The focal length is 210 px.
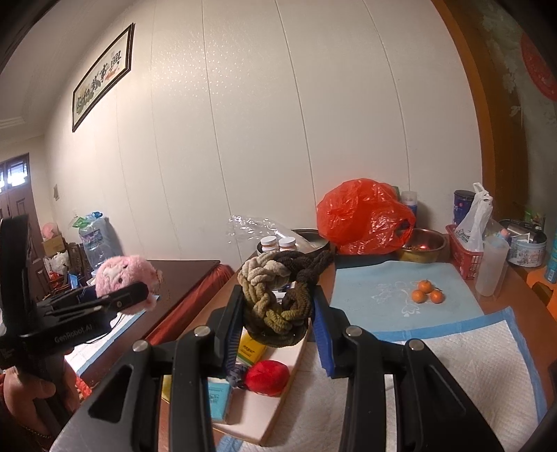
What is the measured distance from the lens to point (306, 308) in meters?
0.106

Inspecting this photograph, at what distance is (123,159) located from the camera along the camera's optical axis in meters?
1.079

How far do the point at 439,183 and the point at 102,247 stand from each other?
209.9 cm

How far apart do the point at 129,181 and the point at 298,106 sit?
111.8 centimetres

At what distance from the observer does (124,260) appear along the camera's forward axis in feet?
0.588

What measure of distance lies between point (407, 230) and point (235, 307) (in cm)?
59.6

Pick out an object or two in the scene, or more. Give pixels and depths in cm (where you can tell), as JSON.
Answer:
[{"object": "wooden table", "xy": [515, 299]}, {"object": "knotted rope toy", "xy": [279, 296]}, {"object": "red plastic bag", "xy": [366, 219], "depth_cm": 59.3}]

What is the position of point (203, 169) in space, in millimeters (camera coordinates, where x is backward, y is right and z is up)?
(-941, -344, 312)

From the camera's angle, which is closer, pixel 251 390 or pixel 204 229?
pixel 251 390

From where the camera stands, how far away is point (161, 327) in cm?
61.4

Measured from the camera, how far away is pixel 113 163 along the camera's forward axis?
44.15 inches

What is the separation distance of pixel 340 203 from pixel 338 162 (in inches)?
9.38

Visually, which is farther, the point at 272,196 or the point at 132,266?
the point at 272,196

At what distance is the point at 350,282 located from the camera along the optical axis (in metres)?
0.567

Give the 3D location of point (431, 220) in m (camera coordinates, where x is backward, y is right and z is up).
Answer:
(-0.723, 0.642, 0.062)

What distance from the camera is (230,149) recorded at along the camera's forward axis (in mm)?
870

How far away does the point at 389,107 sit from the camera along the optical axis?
62.9cm

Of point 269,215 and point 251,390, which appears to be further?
point 269,215
